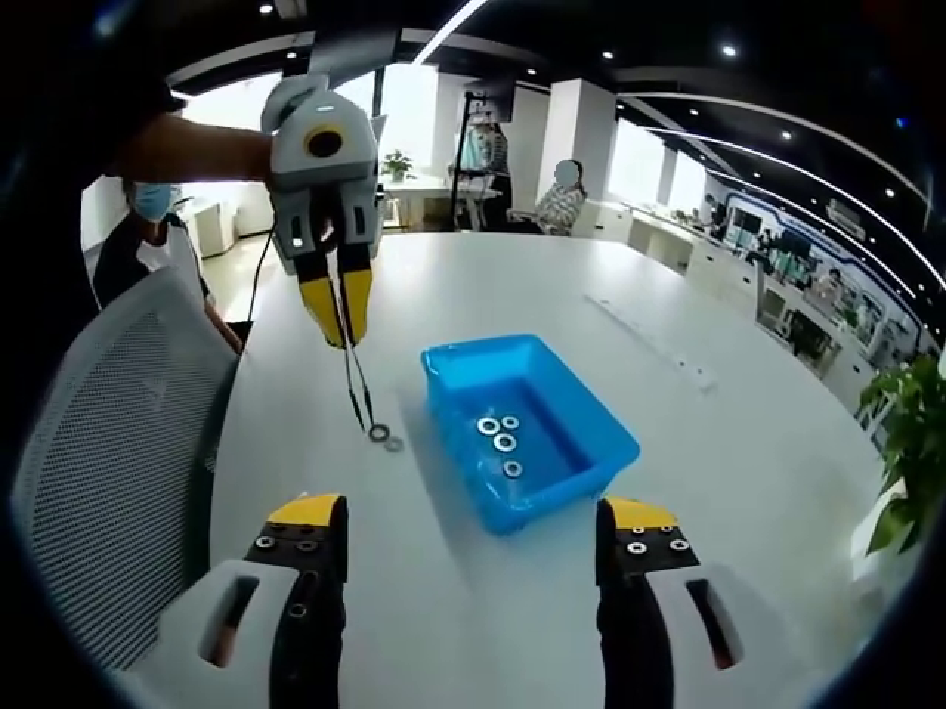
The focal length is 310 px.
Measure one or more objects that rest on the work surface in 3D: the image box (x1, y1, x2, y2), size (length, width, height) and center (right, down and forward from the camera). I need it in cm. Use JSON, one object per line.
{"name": "blue plastic tray", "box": [421, 335, 640, 535], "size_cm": [17.3, 12.8, 5.2], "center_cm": [3.8, 5.6, 25.0]}

